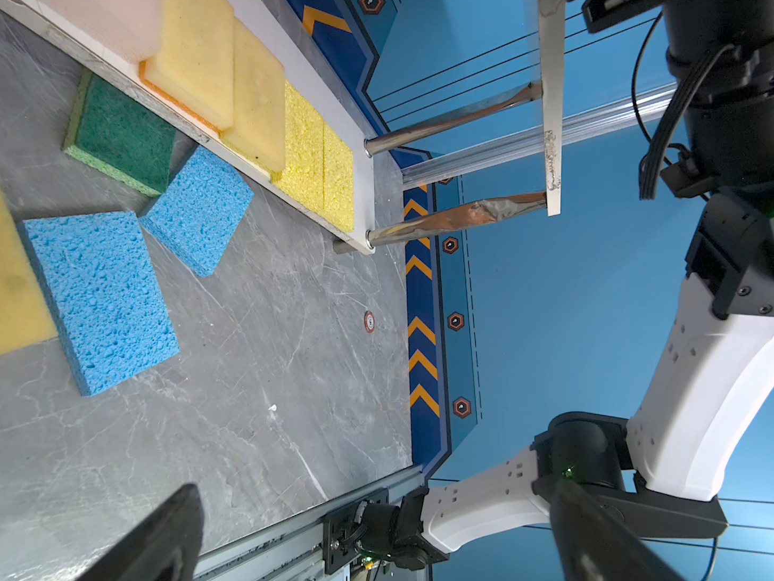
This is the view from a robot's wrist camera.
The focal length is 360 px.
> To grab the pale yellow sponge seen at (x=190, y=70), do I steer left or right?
Left
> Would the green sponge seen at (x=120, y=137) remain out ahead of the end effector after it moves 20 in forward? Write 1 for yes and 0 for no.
0
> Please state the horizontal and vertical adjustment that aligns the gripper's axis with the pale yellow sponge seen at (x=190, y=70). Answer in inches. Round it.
Left 6 in, up 4 in
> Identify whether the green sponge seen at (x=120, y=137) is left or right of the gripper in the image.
Left
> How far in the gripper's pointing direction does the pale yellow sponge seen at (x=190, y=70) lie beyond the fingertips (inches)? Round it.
11 in
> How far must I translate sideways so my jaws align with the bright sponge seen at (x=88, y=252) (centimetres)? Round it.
Left 21 cm
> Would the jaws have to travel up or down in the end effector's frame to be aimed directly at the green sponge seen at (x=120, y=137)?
Up
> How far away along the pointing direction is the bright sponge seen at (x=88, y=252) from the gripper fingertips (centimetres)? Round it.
20 cm
